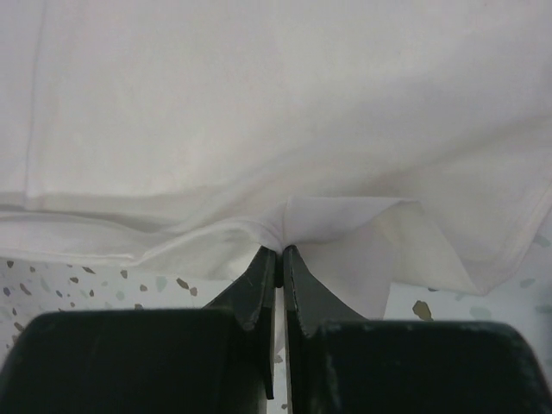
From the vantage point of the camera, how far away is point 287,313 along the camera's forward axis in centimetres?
7.8

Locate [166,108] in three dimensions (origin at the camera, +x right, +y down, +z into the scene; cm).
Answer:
(-8.7, -7.7, 25.1)

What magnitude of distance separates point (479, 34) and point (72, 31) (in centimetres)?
27.9

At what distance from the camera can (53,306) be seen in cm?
40.3

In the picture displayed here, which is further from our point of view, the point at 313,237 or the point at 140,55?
the point at 140,55

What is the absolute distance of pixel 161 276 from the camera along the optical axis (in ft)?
1.037

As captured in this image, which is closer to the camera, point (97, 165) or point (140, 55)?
point (140, 55)

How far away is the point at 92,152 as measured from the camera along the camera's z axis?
11.52 inches

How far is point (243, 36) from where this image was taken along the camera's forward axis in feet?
0.700

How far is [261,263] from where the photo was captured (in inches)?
4.64

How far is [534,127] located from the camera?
0.582ft

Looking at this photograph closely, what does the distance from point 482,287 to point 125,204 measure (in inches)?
11.30

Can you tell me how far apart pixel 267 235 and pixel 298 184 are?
9.7cm

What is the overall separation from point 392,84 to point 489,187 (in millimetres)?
82

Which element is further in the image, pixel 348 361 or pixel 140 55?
pixel 140 55

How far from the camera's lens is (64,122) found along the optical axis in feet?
0.958

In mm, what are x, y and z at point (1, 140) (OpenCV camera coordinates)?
(-276, -71, 329)

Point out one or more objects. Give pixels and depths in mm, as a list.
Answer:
- shirt (276, 113): 224 mm
